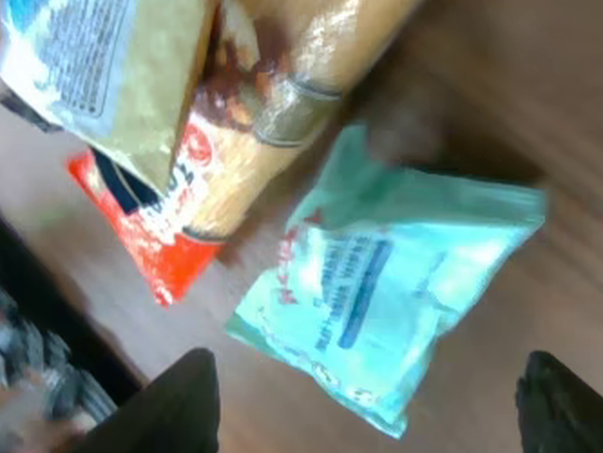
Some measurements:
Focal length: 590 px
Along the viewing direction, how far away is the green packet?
about 176 mm
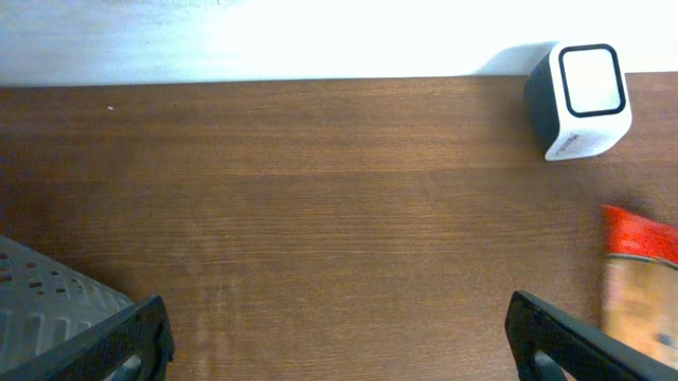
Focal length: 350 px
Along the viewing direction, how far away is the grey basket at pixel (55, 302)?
about 217 mm
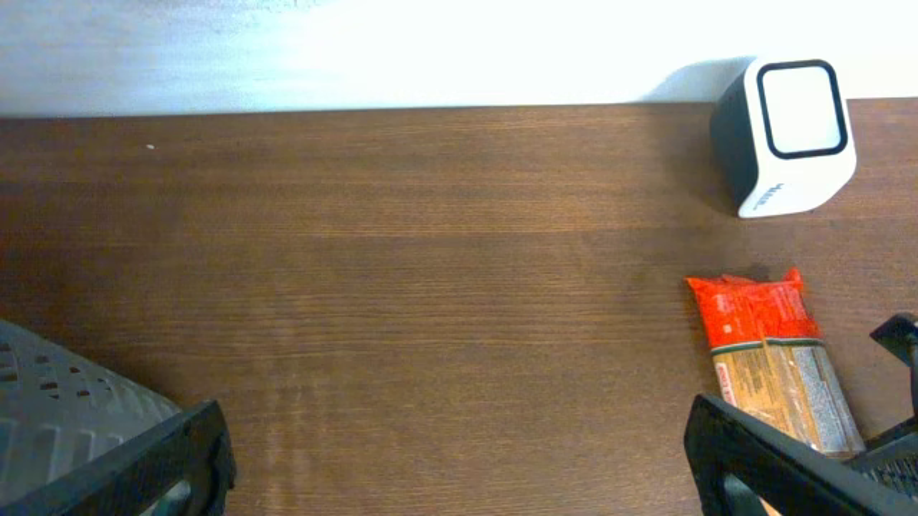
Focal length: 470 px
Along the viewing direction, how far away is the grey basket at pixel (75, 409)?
about 217 mm
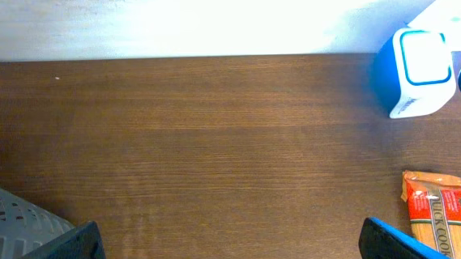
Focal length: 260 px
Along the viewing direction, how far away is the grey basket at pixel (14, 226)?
about 217 mm
